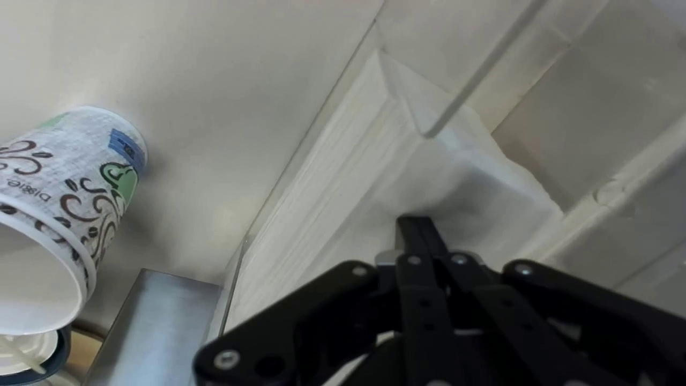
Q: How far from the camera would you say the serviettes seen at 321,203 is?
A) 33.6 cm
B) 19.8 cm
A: B) 19.8 cm
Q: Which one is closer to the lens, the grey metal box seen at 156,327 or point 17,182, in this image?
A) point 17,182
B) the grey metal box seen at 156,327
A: A) point 17,182
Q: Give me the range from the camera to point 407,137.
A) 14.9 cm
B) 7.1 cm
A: A) 14.9 cm
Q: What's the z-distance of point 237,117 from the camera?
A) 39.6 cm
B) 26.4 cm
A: B) 26.4 cm
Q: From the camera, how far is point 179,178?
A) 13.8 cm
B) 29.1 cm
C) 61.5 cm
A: B) 29.1 cm
